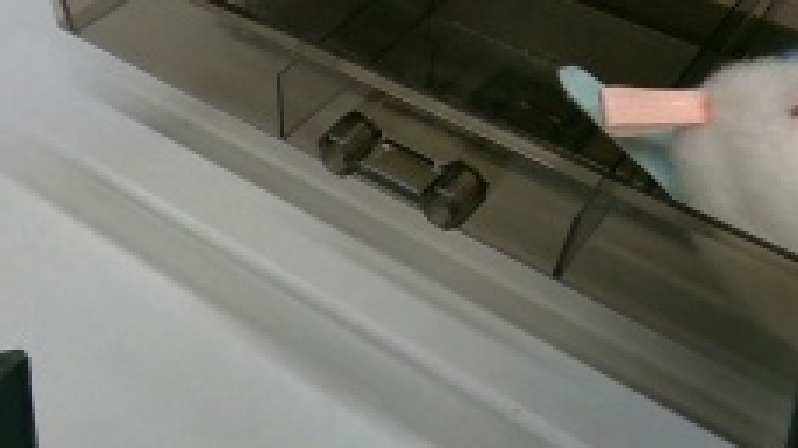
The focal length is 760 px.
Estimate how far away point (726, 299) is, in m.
0.13
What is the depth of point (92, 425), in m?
0.17
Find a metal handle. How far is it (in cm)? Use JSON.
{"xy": [446, 187], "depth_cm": 14.5}
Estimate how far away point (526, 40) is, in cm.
19.8
